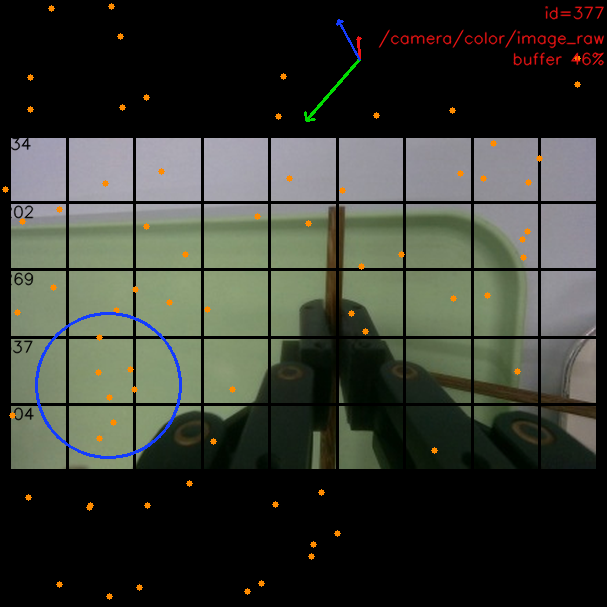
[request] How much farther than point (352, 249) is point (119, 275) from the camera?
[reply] 5.6 centimetres.
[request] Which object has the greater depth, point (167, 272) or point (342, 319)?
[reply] Point (167, 272).
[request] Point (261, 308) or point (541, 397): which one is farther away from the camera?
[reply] Point (261, 308).
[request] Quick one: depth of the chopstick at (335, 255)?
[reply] 9.9 centimetres.
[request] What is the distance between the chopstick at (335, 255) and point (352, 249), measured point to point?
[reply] 5.5 centimetres.
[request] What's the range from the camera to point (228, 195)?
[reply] 17.9 centimetres.
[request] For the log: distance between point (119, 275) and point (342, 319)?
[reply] 18.1 centimetres.
